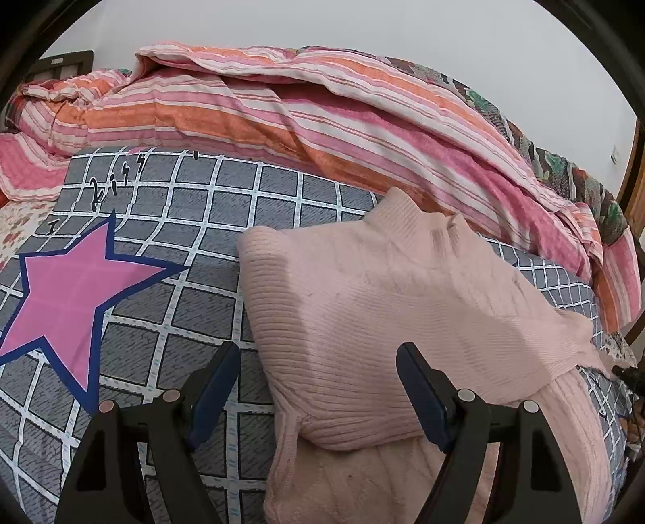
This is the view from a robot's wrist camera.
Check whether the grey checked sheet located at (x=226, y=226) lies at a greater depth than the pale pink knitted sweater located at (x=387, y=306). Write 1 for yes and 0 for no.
1
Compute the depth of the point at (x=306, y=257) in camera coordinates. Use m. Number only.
0.17
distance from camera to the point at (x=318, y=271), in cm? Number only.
16
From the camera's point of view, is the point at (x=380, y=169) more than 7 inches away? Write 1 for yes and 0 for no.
1
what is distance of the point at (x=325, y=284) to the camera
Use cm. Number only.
16
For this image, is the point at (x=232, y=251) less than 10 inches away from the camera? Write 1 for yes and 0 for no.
1
